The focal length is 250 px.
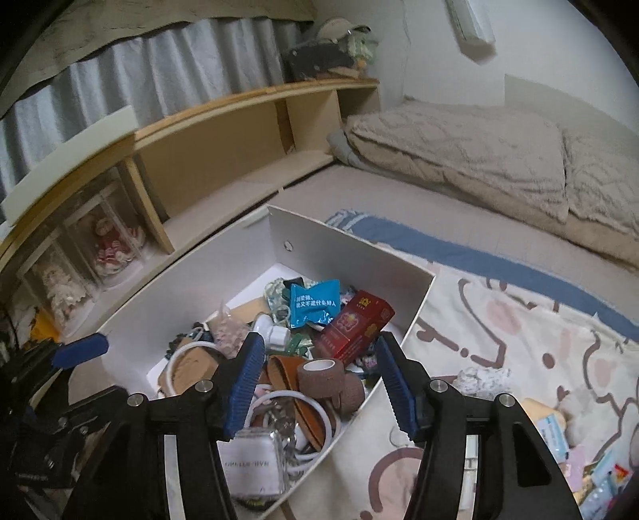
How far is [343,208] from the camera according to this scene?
587mm

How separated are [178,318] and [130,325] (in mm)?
77

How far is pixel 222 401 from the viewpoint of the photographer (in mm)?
70

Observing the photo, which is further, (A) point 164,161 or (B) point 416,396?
(A) point 164,161

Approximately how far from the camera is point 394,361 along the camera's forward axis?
0.305ft

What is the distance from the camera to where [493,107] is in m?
0.572

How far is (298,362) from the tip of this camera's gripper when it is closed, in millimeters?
127

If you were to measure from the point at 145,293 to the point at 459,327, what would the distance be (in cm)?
41.7

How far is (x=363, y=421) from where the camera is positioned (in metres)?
0.242

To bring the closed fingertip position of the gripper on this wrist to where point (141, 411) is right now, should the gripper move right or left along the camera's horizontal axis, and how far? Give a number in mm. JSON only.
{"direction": "left", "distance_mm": 60}

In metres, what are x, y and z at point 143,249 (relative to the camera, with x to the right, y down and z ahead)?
(-0.438, -0.065, 0.491)

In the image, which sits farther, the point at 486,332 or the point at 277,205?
the point at 277,205

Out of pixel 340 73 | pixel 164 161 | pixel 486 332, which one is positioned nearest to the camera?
pixel 486 332

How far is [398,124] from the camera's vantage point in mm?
637

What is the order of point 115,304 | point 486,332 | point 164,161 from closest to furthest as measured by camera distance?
point 486,332 → point 115,304 → point 164,161

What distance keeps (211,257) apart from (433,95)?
1.048m

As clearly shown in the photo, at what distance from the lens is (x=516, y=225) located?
19.03 inches

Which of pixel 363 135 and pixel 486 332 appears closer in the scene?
pixel 486 332

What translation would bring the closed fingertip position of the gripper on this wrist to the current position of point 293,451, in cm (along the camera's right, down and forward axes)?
(-2.7, 12.7, 5.8)

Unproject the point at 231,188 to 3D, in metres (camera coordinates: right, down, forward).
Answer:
(-0.294, -0.283, 0.732)

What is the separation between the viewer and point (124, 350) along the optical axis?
234 mm

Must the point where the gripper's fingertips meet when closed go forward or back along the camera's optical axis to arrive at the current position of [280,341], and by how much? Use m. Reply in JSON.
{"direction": "forward", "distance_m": 0.139}

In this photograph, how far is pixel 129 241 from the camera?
17.43 inches

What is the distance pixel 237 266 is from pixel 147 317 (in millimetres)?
160

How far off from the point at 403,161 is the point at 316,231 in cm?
48.8

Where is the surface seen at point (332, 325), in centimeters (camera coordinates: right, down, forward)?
(1.3, 5.8, 28.4)

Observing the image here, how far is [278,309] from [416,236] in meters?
0.299
